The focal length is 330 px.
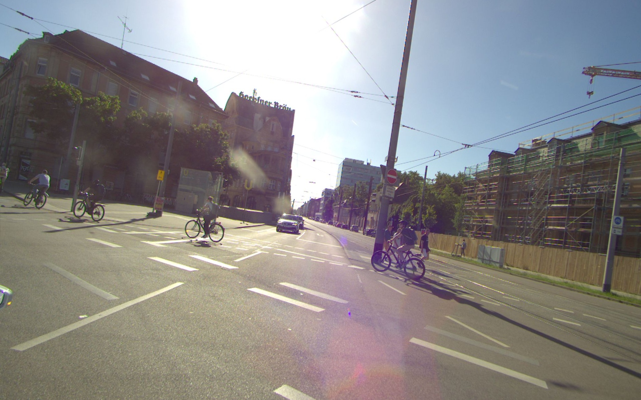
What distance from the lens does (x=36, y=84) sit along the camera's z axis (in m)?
37.3

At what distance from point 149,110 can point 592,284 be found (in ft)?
171

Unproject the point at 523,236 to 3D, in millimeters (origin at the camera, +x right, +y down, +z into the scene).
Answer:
(23123, 3027, 37856)

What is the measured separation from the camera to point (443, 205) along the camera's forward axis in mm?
54718

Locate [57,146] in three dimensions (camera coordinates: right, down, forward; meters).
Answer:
(-30.88, -7.02, 38.54)

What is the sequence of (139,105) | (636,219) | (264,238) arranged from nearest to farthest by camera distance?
(264,238) < (636,219) < (139,105)

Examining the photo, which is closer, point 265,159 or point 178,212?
point 178,212

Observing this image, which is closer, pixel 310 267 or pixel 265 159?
pixel 310 267

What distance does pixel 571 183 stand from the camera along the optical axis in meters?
29.3

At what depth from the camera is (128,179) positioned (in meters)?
44.9

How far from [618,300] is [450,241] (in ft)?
84.4

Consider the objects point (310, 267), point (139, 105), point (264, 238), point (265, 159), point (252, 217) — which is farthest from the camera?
point (265, 159)

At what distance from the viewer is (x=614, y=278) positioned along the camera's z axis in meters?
20.5

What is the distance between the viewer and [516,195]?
39.8 m

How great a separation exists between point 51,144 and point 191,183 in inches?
789

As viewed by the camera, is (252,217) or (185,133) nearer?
(252,217)

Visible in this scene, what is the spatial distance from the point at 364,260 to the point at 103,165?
41724 millimetres

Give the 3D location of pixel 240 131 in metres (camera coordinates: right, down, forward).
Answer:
(-18.50, -17.15, 75.22)

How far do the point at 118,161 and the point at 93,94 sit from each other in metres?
9.53

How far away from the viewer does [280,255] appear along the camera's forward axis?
12.0 m

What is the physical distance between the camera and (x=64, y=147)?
33.8 meters

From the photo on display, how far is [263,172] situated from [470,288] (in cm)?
5375

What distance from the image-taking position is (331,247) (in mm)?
19297
